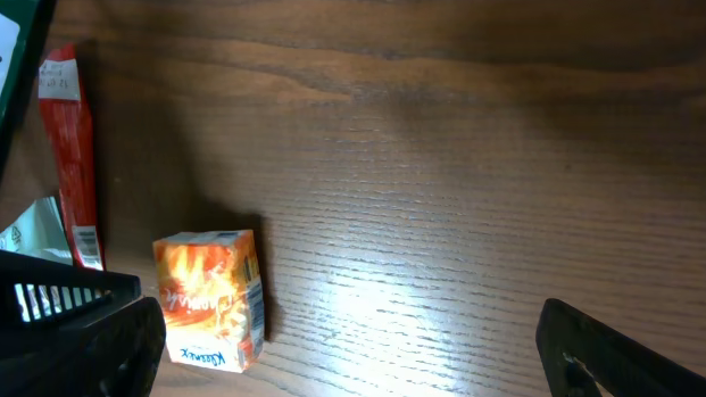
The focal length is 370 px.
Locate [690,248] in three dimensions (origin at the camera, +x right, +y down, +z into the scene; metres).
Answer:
(0.140, 0.021, 0.154)

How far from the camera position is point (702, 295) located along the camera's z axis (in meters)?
0.155

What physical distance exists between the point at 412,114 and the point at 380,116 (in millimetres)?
16

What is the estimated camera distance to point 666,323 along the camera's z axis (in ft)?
0.524

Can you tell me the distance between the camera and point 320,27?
0.617 ft

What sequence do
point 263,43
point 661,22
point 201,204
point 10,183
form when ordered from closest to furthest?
1. point 661,22
2. point 263,43
3. point 201,204
4. point 10,183

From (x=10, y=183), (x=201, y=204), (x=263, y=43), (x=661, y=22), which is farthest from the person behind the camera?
(x=10, y=183)

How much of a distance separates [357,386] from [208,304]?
95mm

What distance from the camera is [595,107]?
0.517ft

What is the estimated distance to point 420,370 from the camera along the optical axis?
0.642 feet

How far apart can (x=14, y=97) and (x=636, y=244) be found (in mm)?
385

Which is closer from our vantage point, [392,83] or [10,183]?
[392,83]

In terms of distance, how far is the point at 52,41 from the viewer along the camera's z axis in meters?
0.242

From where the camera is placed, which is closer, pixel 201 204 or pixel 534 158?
pixel 534 158

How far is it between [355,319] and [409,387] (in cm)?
4.6

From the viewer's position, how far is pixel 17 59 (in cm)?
23.9

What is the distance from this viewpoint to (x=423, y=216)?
0.606 ft

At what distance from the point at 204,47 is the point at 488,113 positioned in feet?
0.525

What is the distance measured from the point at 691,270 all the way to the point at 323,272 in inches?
6.53

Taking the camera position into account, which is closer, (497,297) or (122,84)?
(497,297)

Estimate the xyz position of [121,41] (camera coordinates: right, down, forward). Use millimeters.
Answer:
(-145, -98, 226)

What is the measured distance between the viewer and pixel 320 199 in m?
0.200

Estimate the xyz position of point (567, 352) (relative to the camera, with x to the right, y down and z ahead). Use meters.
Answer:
(0.047, 0.034, 0.081)
